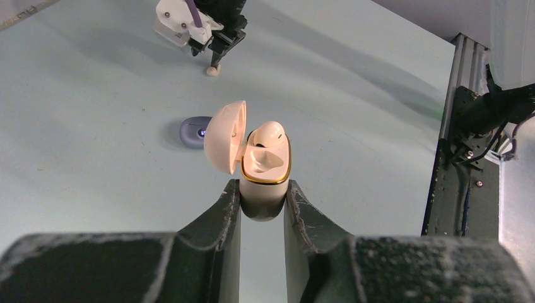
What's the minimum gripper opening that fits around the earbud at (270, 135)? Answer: Looks like 1.5 cm.
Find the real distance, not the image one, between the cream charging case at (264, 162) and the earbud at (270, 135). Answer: Roughly 1.4 cm.
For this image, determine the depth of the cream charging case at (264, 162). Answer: 12.8 cm, roughly.
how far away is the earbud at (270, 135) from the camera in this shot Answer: Depth: 13.3 cm.
